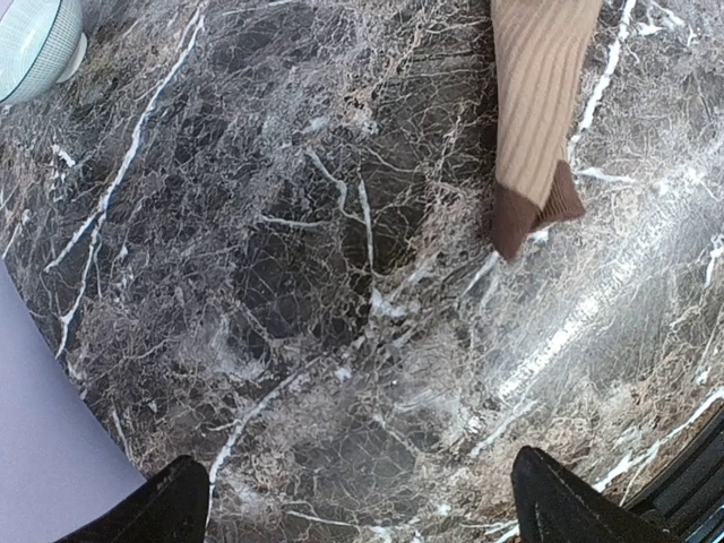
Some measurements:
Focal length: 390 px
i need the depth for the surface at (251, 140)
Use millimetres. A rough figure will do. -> Around 203 millimetres.
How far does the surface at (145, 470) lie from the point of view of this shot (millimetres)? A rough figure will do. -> It's about 239 millimetres away.
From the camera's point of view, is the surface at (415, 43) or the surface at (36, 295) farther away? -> The surface at (36, 295) is the farther one.
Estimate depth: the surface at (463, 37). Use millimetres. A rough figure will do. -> 177 millimetres, roughly.
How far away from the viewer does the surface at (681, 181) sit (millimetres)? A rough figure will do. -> Around 157 millimetres.
